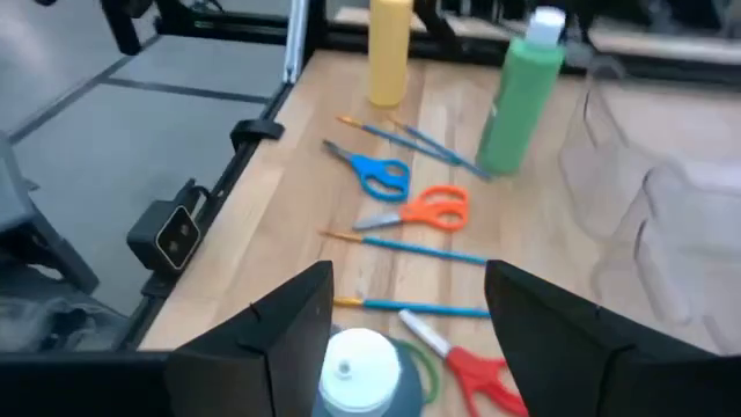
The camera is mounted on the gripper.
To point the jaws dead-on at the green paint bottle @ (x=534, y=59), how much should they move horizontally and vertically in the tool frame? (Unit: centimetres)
It's 13.0 cm to the right and 6.4 cm up in the gripper's frame.
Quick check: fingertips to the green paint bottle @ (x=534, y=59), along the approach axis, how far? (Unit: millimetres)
Still 254 mm.
